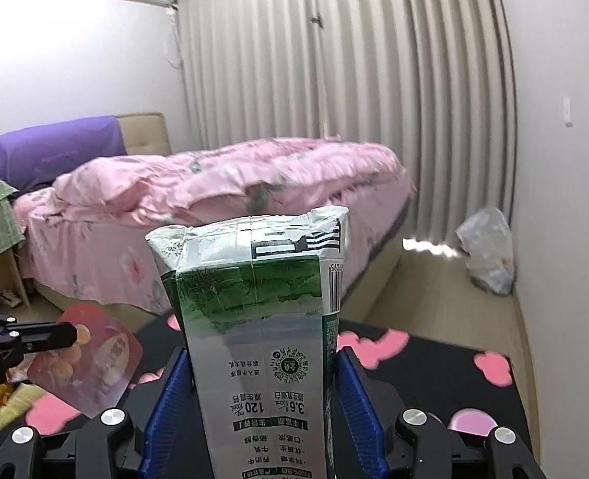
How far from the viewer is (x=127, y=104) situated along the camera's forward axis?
2.312m

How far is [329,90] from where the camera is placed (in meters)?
2.213

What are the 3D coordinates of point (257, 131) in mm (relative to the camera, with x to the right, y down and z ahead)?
(-299, -915, 2620)

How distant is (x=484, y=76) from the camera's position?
1.677m

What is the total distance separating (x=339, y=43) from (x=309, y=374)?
2.471m

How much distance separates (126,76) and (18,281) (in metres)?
1.878

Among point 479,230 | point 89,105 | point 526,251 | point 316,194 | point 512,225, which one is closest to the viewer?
point 316,194

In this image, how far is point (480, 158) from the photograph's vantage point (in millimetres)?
1867

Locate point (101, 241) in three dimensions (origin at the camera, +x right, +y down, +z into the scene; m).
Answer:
(-0.598, -0.006, 0.878)

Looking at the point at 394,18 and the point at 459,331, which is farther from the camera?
the point at 394,18

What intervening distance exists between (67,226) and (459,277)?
198.3cm

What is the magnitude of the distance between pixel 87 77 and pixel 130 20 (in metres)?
0.763

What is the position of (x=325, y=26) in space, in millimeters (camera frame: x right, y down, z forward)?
(267, -1609, 2044)

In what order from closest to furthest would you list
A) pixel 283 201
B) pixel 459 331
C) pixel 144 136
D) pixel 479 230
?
1. pixel 283 201
2. pixel 459 331
3. pixel 479 230
4. pixel 144 136

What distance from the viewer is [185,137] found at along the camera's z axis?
2.915 meters

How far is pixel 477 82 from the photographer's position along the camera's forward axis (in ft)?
5.599

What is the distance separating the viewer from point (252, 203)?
1.813ft

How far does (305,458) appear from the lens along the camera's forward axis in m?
0.101

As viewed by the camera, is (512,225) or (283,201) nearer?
(283,201)

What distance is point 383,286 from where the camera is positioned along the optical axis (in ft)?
5.080

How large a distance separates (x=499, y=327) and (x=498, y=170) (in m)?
1.136

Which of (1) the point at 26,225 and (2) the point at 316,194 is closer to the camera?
(2) the point at 316,194

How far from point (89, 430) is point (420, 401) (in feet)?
1.176
